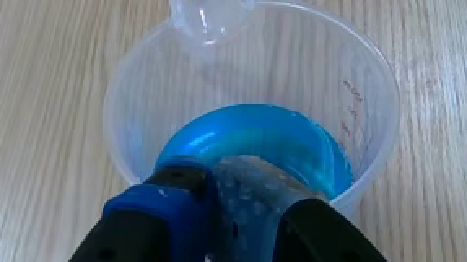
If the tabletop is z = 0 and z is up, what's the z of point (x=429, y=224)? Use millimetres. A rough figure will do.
0 millimeters
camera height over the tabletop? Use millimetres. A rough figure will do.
248 millimeters
